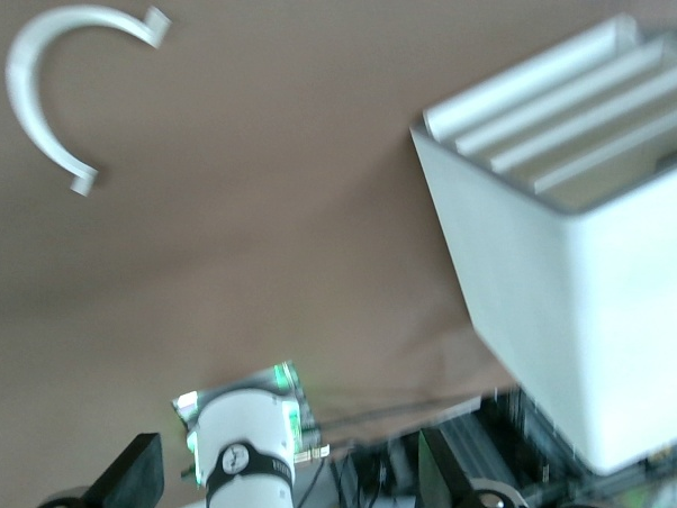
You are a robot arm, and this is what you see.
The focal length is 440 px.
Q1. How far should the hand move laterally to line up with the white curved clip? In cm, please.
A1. left: 23.4

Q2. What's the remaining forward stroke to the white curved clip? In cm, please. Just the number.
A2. 25.4

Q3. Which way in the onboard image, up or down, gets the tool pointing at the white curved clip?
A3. up

